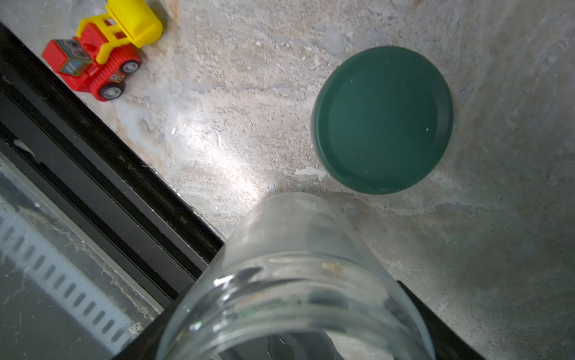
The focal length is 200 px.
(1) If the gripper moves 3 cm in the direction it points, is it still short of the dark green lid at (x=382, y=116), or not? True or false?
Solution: True
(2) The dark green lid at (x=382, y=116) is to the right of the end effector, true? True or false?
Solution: True
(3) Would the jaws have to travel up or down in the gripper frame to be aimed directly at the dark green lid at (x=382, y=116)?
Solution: Up
